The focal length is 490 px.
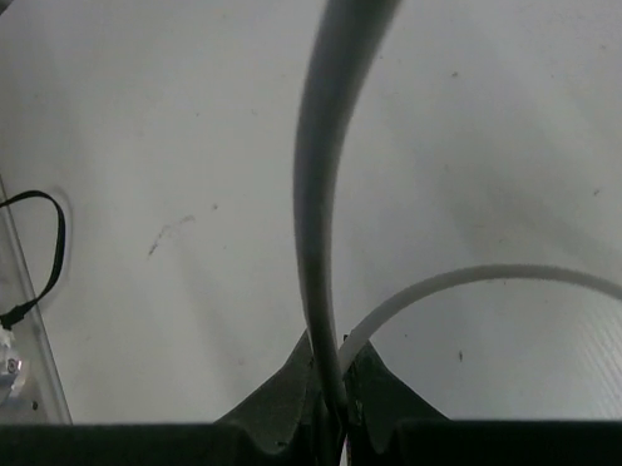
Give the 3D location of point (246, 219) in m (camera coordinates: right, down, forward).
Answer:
(-0.037, -0.007, 0.288)

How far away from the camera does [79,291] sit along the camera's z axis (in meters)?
0.346

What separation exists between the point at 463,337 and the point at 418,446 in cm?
20.3

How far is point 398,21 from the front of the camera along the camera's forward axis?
0.258 m

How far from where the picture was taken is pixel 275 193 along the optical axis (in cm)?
28.0

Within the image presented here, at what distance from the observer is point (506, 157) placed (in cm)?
22.4

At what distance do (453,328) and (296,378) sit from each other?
143mm

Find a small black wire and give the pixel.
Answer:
[60, 237]

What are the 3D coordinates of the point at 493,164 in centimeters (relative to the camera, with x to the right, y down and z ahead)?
(8.5, -3.2, 22.6)

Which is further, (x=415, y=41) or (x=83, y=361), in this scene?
(x=83, y=361)

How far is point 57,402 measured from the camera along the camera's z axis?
1.106ft

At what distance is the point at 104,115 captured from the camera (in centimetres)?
35.5

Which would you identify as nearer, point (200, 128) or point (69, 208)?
point (200, 128)

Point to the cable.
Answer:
(324,172)

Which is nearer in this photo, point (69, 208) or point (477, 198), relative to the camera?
point (477, 198)

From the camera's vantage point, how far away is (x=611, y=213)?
0.200 m

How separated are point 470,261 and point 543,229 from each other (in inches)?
1.35

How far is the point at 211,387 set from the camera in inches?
11.18

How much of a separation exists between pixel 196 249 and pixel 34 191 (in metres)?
0.158
